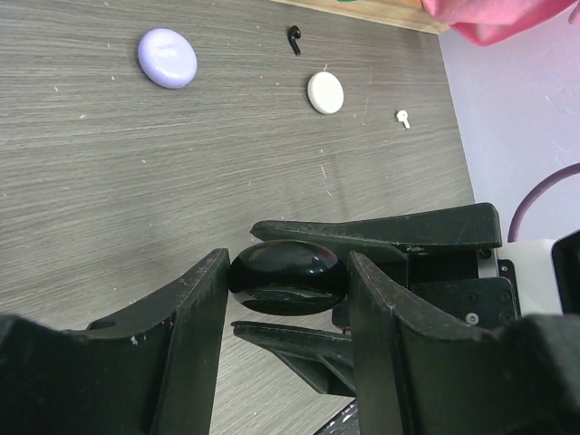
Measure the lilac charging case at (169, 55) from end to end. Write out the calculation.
Physical size ≈ 4.6 cm
Edges: (148, 77), (185, 40)
Apparent size = sqrt((185 - 148)^2 + (77 - 40)^2) = 52 px
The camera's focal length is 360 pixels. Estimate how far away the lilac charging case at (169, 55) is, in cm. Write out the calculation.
Distance from the camera = focal length * physical size / apparent size = 360 * 4.6 / 52 = 31.8 cm
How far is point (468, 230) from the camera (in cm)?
17.2
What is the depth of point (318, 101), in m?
0.41
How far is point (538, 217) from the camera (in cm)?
62.9
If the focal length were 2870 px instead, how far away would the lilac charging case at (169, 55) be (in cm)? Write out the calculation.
Distance from the camera = focal length * physical size / apparent size = 2870 * 4.6 / 52 = 253.9 cm
